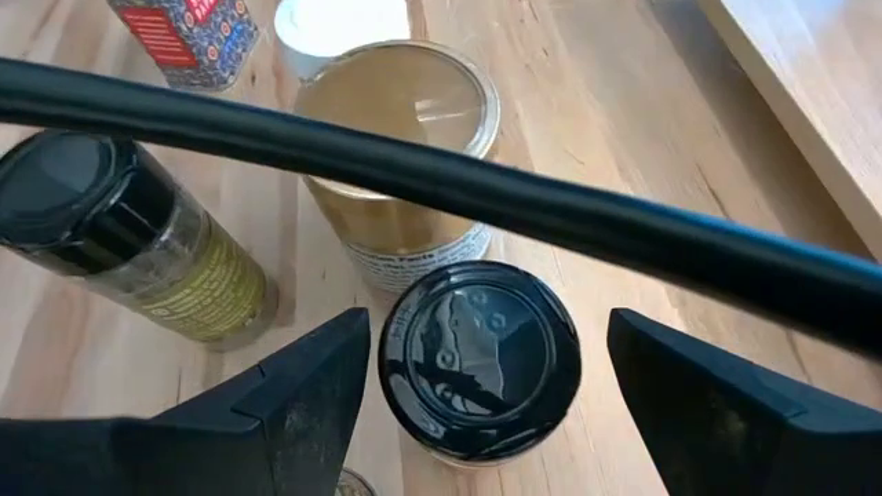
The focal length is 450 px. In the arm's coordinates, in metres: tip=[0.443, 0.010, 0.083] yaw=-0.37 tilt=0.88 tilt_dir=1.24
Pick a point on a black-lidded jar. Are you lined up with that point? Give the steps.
Black-lidded jar: pixel (480, 354)
Spot straight below the gripper: (491, 326)
Gap right in the image ≈ -0.004 m
Gap up in the image ≈ -0.010 m
Image right, in the arm's axes = (cos(yaw), sin(yaw)) = (cos(-0.37), sin(-0.37)) = (0.932, -0.362)
Image up, in the arm's axes = (-sin(yaw), cos(yaw)) = (0.362, 0.932)
Move = gap right × image right + gap up × image up = -0.004 × (0.932, -0.362) + (-0.010) × (0.362, 0.932) = (-0.007, -0.008) m
New position = tip + move = (0.443, 0.010) + (-0.007, -0.008) = (0.436, 0.002) m
Length of the move = √((-0.007)² + (-0.008)²) = 0.011 m
Lined up (within 0.02 m)? 0.011 < 0.02, so yes
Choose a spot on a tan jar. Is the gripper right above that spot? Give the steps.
Tan jar: pixel (372, 102)
Spot straight below the gripper: (491, 326)
Gap right in the image ≈ -0.031 m
Gap up in the image ≈ 0.059 m
Image right, in the arm's axes = (cos(yaw), sin(yaw)) = (cos(-0.37), sin(-0.37)) = (0.932, -0.362)
Image up, in the arm's axes = (-sin(yaw), cos(yaw)) = (0.362, 0.932)
Move = gap right × image right + gap up × image up = -0.031 × (0.932, -0.362) + 0.059 × (0.362, 0.932) = (-0.008, 0.066) m
New position = tip + move = (0.443, 0.010) + (-0.008, 0.066) = (0.435, 0.076) m
Length of the move = √((-0.008)² + 0.066²) = 0.066 m
Lined up (within 0.02 m)? 0.066 ≥ 0.02, so no
